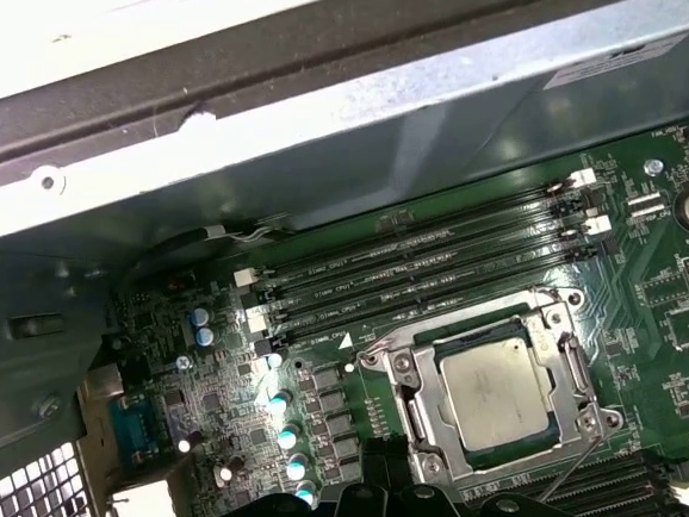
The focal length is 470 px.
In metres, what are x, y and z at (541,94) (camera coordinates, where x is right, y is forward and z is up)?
(0.049, 0.116, 0.041)

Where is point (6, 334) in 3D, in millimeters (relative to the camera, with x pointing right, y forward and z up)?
(-90, 125, -20)

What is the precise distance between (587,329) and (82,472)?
21.5 cm

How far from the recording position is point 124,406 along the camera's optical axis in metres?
0.208

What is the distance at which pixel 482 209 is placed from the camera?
0.691 ft

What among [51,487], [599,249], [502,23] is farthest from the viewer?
[599,249]

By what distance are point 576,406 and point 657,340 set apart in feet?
0.161

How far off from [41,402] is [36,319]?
30mm

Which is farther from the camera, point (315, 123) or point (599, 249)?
point (599, 249)

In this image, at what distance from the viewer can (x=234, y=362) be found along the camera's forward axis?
21.4cm

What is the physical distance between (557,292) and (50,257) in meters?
0.194

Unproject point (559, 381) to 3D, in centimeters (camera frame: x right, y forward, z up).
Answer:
(9.2, 20.0, -5.3)

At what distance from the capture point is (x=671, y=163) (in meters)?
0.211

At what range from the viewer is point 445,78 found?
65 millimetres

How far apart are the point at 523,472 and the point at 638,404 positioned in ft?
0.194

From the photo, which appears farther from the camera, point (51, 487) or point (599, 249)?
point (599, 249)

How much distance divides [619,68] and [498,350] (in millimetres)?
123

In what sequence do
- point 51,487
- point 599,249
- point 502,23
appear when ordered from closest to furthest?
point 502,23
point 51,487
point 599,249

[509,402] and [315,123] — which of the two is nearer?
[315,123]

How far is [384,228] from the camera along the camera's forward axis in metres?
0.213

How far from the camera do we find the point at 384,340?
0.211 m

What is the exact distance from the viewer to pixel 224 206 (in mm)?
150

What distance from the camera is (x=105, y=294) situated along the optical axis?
0.579 feet
